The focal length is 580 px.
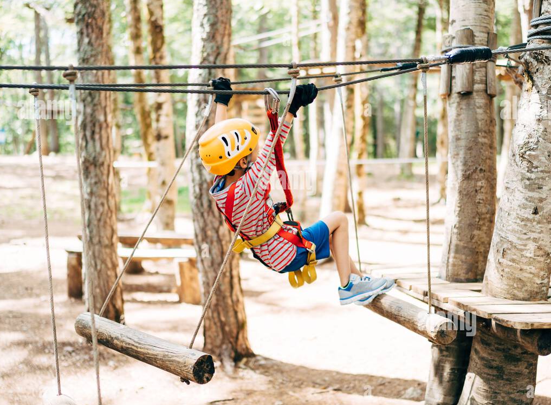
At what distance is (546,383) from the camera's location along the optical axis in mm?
4539

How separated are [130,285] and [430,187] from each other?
12353 millimetres

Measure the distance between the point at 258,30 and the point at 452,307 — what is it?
18.3 meters

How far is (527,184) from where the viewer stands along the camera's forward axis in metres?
2.90

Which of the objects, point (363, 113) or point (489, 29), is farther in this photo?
point (363, 113)

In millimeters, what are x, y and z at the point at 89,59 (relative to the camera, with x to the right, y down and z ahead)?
(-1682, -1288, 5313)

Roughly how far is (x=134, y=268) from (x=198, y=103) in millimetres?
3508

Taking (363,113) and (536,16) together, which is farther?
(363,113)

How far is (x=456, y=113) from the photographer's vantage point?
11.9 feet

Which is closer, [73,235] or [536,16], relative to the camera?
[536,16]

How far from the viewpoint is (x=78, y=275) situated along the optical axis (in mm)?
6465

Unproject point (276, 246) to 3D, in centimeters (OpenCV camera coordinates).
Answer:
(0, 23, 309)

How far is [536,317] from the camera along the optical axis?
2.58 m

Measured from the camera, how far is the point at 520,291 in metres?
2.94

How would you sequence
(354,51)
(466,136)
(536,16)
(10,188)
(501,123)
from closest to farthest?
(536,16), (466,136), (354,51), (10,188), (501,123)

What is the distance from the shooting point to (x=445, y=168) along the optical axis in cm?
1167

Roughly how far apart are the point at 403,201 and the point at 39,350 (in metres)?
10.6

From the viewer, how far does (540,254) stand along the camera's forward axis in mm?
2910

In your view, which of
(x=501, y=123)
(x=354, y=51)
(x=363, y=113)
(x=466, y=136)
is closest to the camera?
(x=466, y=136)

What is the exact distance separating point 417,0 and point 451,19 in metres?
13.6

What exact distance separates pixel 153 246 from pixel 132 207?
243 inches

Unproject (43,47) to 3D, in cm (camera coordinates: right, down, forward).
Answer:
(-895, -597, 2275)

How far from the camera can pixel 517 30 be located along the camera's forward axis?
11.5m
